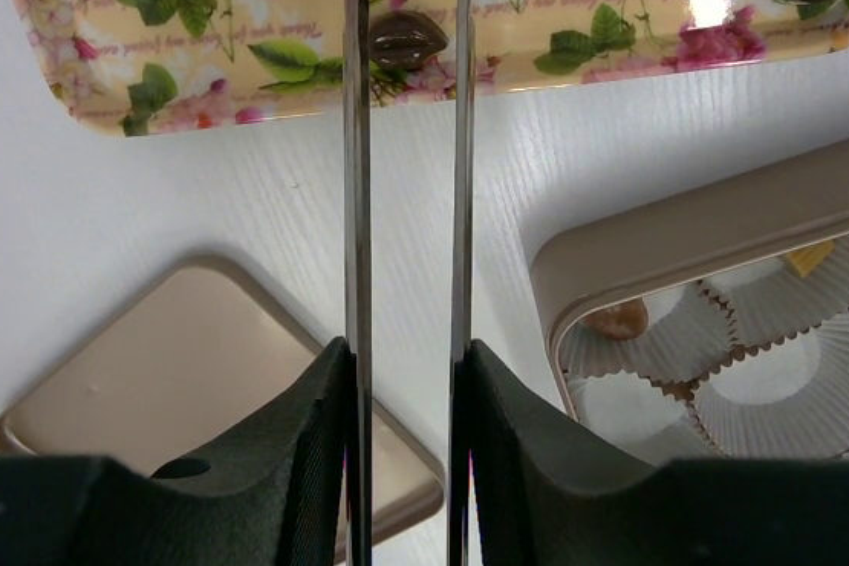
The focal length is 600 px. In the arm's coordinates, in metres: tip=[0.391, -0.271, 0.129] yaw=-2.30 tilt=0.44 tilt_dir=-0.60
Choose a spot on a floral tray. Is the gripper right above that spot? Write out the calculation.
Floral tray: pixel (159, 2)
Spot straight below the gripper: (425, 208)
Offset right in the image: about -0.098 m
Offset up in the image: about 0.079 m
Image right, in the arm's axes = (cos(yaw), sin(yaw)) = (cos(-2.30), sin(-2.30)) = (-0.666, -0.746)
Image up, in the arm's axes = (-sin(yaw), cos(yaw)) = (0.746, -0.666)
Move = offset right * image right + offset up * image up = -0.098 * (-0.666, -0.746) + 0.079 * (0.746, -0.666) = (0.124, 0.020) m
New position = tip + move = (0.391, -0.271) + (0.124, 0.020) = (0.515, -0.251) m
Distance to move = sqrt(0.124^2 + 0.020^2) = 0.126 m
Lined up (within 0.02 m)? 0.126 >= 0.02, so no
